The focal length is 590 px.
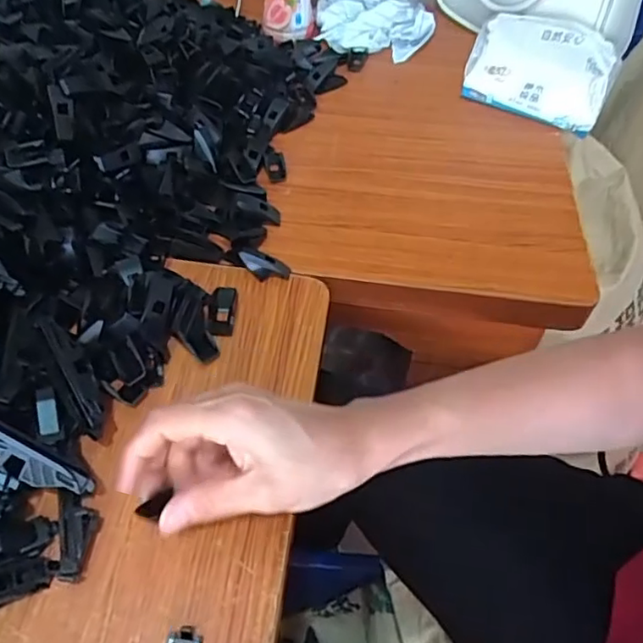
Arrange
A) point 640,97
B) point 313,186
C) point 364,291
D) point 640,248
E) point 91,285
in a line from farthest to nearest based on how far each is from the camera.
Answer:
point 640,97
point 640,248
point 313,186
point 364,291
point 91,285

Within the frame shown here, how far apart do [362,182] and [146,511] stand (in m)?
0.339

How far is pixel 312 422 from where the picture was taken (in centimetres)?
30.7

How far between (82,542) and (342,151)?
393 millimetres

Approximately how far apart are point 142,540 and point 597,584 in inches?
13.83

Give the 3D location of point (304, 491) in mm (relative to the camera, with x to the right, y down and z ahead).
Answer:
(-9, 83, 300)

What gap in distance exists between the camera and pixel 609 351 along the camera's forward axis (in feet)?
1.216

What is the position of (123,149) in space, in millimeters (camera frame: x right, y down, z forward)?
(-160, -139, 454)

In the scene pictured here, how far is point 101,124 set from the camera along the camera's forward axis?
441 mm

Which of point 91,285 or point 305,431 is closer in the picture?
point 305,431

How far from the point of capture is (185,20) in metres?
0.571

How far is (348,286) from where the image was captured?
464 mm

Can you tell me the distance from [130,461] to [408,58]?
1.843 ft

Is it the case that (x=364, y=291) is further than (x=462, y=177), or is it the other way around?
(x=462, y=177)

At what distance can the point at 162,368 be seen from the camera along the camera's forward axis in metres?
0.398

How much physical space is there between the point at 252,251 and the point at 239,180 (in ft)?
0.264

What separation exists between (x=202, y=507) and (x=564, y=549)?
32.9 centimetres

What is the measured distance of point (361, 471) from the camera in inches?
12.12

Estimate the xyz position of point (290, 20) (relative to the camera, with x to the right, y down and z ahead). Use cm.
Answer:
(-3.7, -34.8, 65.1)

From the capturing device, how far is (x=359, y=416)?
32.0 cm

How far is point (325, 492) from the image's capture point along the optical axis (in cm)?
30.4

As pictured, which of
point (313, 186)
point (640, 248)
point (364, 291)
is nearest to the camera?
point (364, 291)

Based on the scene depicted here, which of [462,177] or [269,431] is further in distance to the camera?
[462,177]
